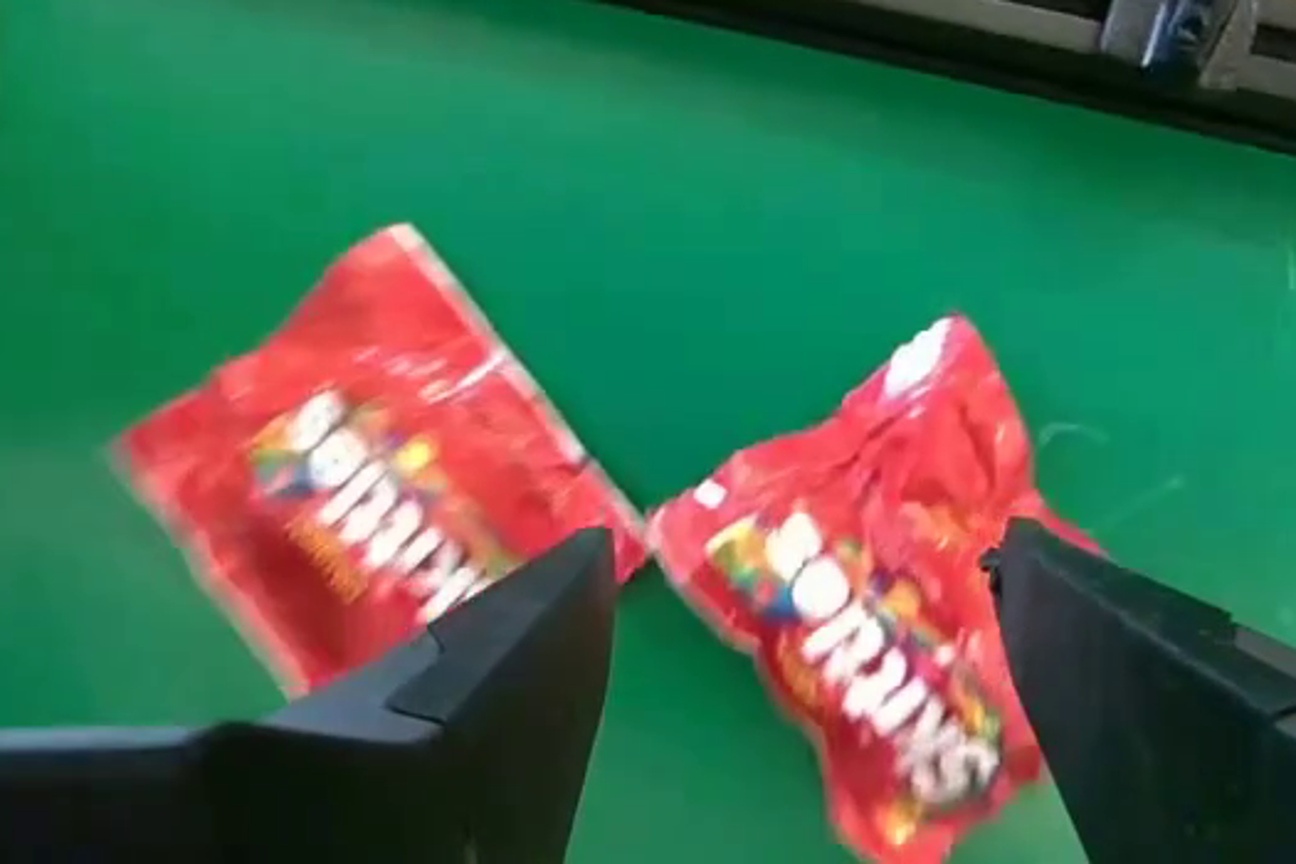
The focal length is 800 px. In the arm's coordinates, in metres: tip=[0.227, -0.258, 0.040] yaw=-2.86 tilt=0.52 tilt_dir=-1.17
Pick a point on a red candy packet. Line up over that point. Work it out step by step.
Red candy packet: at (364, 470)
Where the gripper would land: (811, 556)
Gap right in the image ≈ -0.085 m
Gap up in the image ≈ 0.015 m
Image right, in the arm's axes = (cos(yaw), sin(yaw)) = (cos(-2.86), sin(-2.86)) = (-0.961, -0.278)
Image up, in the arm's axes = (-sin(yaw), cos(yaw)) = (0.278, -0.961)
Move = gap right * image right + gap up * image up = -0.085 * (-0.961, -0.278) + 0.015 * (0.278, -0.961) = (0.086, 0.009) m
New position = tip + move = (0.227, -0.258) + (0.086, 0.009) = (0.313, -0.249) m
Distance to move = sqrt(0.086^2 + 0.009^2) = 0.086 m
Lined up before moving (within 0.02 m)? 0.086 >= 0.02, so no
